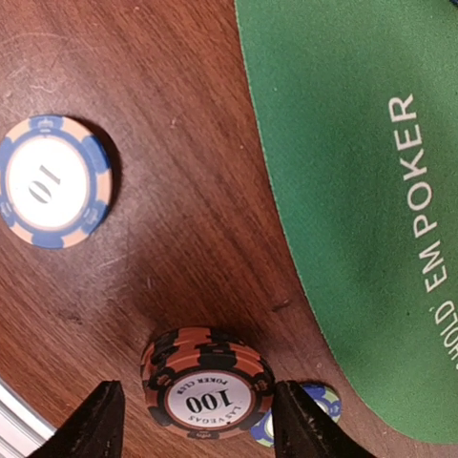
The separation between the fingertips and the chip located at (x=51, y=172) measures 0.08 m.
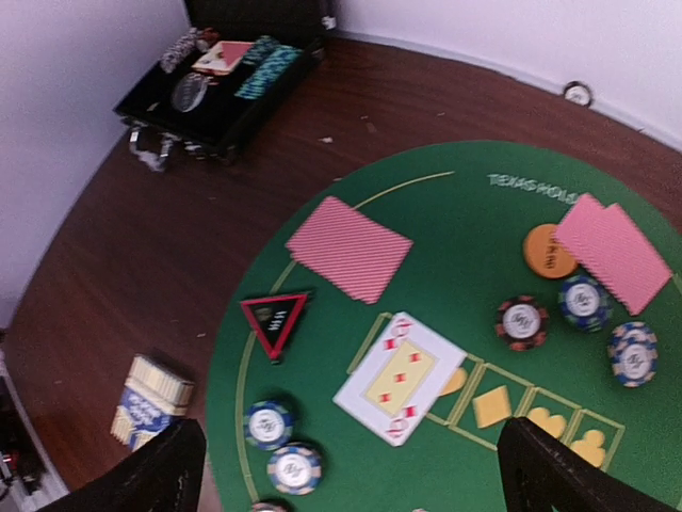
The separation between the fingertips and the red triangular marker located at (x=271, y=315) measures 0.21 m.
